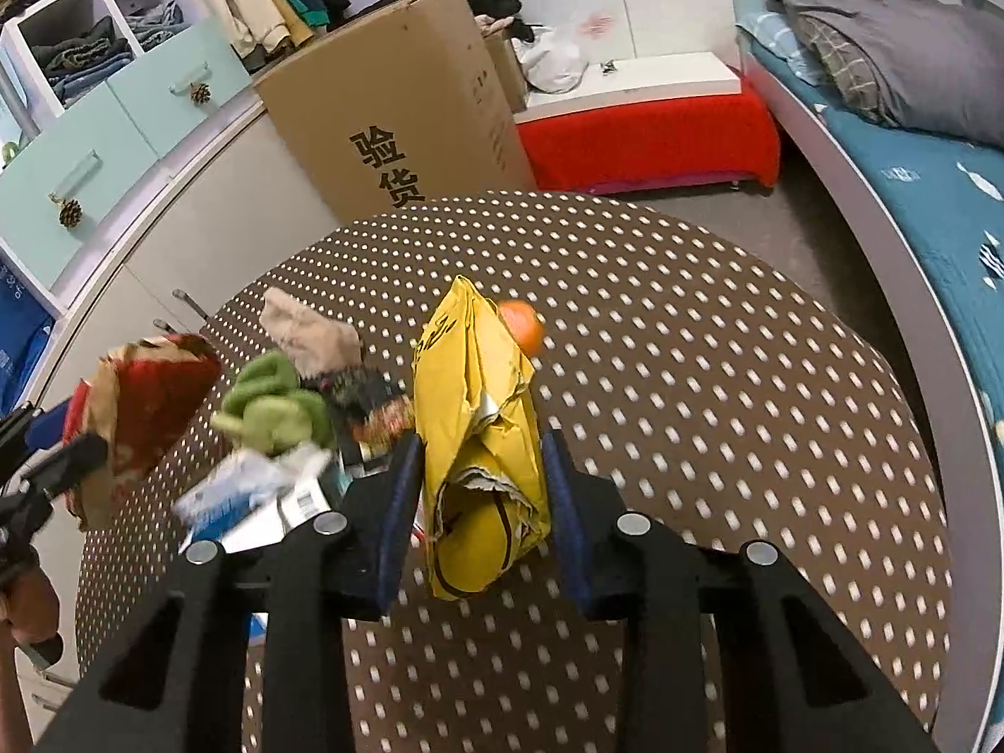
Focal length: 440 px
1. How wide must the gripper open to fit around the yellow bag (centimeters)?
~3.0 centimeters.
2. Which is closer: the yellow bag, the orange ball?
The yellow bag.
